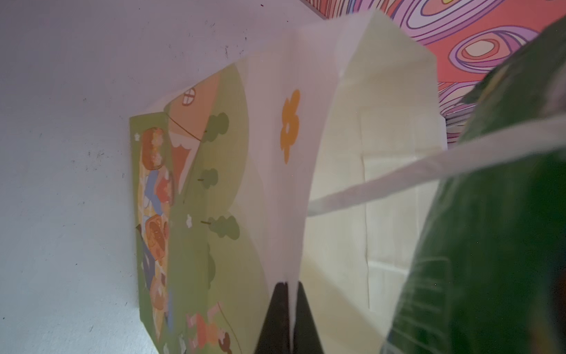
The depth of the point at (185, 195) is 16.4 centimetres.
The camera is separated from the point at (290, 341) by 7.0 centimetres.
The actual distance between the point at (169, 335) and the point at (41, 175) is close to 20.7 centimetres.
The distance separating the point at (185, 195) and the point at (290, 341) is roughly 12.2 centimetres.
The point at (31, 296) appears at a camera distance of 23.1 centimetres.
Relative to the camera, the point at (41, 175) sits at a depth of 24.4 centimetres.
Between the point at (19, 167) and the point at (42, 164), the distance is 1.7 centimetres.
